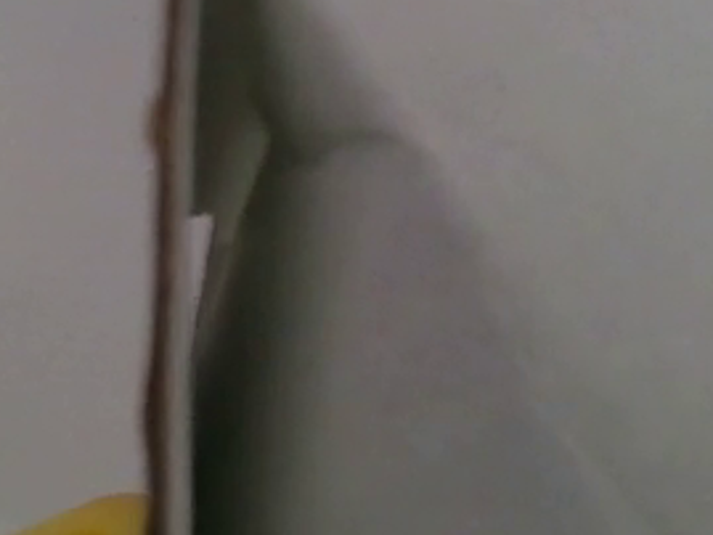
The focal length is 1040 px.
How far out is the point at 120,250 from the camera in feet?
0.696

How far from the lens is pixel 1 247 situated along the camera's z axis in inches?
7.87

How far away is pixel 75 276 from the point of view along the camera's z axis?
0.676 feet

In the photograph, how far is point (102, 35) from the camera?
0.226m

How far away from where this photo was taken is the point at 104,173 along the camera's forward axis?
8.50 inches

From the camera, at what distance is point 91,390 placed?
200mm
